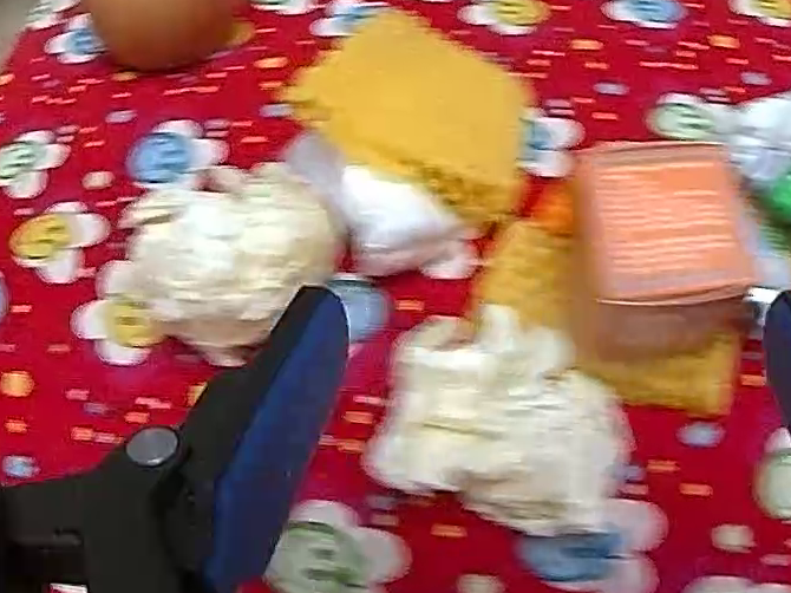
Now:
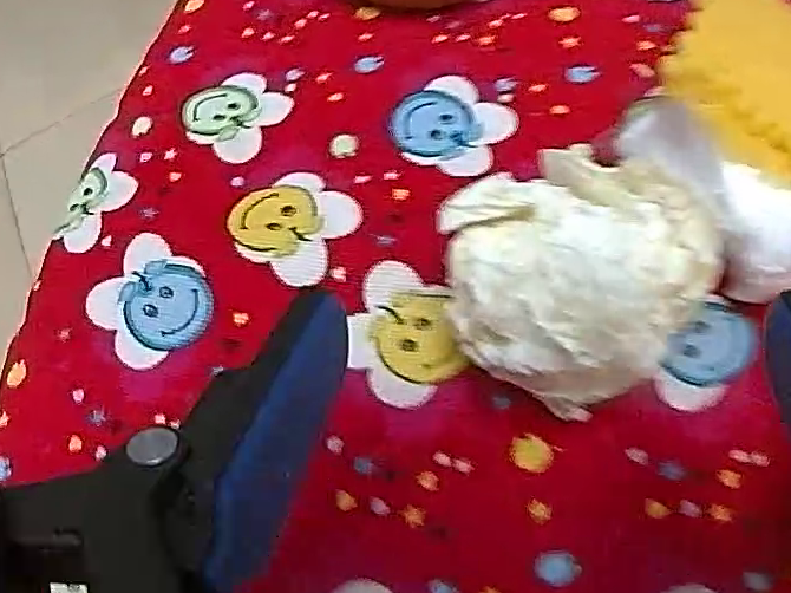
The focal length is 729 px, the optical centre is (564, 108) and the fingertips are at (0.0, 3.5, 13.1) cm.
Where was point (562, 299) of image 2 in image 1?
[184, 266]
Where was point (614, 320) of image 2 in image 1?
[227, 284]
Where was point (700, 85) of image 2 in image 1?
[312, 109]
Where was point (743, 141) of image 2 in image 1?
[352, 149]
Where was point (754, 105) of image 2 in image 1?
[351, 120]
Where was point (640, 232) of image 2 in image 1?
[250, 218]
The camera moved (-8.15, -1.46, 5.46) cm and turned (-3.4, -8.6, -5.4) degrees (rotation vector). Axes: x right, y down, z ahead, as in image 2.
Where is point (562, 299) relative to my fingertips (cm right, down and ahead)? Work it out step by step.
Match in image 1: (184, 266)
Lens distortion: too large to triangulate
Depth ≈ 14.3 cm
Right of the camera = (x − centre x) × depth ÷ focal length = (562 − 564) × 14.3 ÷ 729 = 0.0 cm
Down from the camera = (y − centre y) × depth ÷ focal length = (299 − 108) × 14.3 ÷ 729 = 3.7 cm
Offset = (right, down, depth) − fingertips = (0.0, 3.7, 14.3) − (0.0, 3.5, 13.1) = (0.0, 0.2, 1.2) cm
Would closing now pinch that exact spot? maybe
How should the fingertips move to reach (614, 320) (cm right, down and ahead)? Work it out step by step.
Match in image 1: (227, 284)
Lens distortion: too large to triangulate
Depth ≈ 14.2 cm
Right of the camera ≈ 1.0 cm
Down from the camera ≈ 4.3 cm
Offset = (right, down, depth) − fingertips = (1.0, 4.3, 14.2) − (0.0, 3.5, 13.1) = (1.0, 0.8, 1.1) cm
Would closing now pinch that exact spot? maybe
